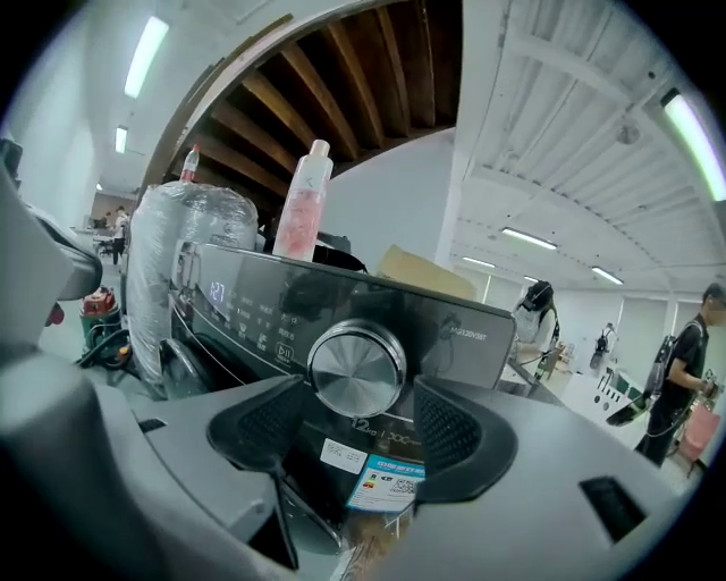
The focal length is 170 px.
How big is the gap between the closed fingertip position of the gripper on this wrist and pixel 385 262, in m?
0.838

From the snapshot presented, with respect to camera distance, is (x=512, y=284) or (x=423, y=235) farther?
(x=512, y=284)

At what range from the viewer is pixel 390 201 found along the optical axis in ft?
4.757

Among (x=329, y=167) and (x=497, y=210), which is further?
(x=497, y=210)

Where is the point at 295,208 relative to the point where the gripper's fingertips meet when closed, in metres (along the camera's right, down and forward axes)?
(-0.093, -0.176, 0.130)

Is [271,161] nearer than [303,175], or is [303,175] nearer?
[303,175]

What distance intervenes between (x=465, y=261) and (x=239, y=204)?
18.833ft

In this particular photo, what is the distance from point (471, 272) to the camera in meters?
4.959

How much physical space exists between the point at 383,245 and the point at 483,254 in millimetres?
4565

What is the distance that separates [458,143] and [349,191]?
1192 millimetres

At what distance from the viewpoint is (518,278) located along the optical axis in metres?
4.466

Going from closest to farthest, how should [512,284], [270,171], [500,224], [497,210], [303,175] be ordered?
[303,175], [270,171], [497,210], [500,224], [512,284]

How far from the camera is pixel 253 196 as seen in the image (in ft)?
4.644

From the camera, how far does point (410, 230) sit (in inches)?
56.82

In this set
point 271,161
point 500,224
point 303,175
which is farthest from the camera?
point 500,224

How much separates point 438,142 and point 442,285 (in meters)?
1.494

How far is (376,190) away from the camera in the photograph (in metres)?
1.466

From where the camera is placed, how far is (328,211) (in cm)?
160.5

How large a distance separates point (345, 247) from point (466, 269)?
5.089 meters

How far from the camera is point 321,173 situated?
0.790ft

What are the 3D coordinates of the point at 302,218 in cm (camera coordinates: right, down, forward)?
(-8.9, -10.7, 24.0)

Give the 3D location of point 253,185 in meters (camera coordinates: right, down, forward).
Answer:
(-1.028, -0.987, 1.323)

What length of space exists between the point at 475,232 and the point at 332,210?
145.74 inches

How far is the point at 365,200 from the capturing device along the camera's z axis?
4.922ft

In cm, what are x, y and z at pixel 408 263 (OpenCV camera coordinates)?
(25.9, -13.8, 91.2)

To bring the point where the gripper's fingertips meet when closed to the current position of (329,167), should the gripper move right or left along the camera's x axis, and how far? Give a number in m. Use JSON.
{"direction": "left", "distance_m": 0.047}

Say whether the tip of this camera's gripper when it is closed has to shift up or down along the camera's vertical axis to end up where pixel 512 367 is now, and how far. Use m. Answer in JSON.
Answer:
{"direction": "down", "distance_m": 0.419}
